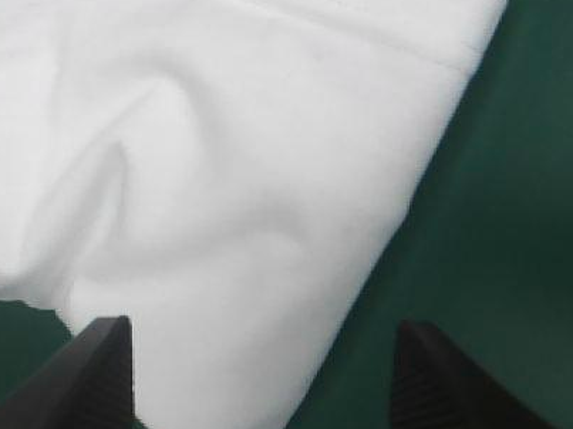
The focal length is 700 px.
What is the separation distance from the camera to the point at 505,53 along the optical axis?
18.4cm

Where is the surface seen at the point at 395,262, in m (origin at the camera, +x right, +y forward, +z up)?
(0.031, 0.205, -0.014)

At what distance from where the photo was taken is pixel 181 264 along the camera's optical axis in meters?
0.227

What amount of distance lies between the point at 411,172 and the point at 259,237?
5.1 centimetres

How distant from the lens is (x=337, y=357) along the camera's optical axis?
0.217 meters

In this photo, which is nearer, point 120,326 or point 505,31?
point 120,326

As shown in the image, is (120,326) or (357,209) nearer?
(120,326)

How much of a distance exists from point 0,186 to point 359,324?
0.142m

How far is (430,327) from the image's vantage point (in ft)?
0.387

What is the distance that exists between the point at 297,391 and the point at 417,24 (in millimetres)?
116

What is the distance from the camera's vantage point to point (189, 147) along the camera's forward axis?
0.225 metres

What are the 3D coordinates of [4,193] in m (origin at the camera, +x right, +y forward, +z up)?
(-0.104, 0.256, 0.008)

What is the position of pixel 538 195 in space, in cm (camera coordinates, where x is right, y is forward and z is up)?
(6.4, 18.3, 0.5)

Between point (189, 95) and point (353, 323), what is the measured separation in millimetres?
89

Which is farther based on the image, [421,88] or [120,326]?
[421,88]

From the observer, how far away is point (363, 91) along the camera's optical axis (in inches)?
7.94

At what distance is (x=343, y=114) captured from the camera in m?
0.205

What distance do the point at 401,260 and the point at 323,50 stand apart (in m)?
0.066

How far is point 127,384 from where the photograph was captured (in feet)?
0.383

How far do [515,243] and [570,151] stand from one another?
27 mm

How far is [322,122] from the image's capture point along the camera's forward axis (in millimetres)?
207
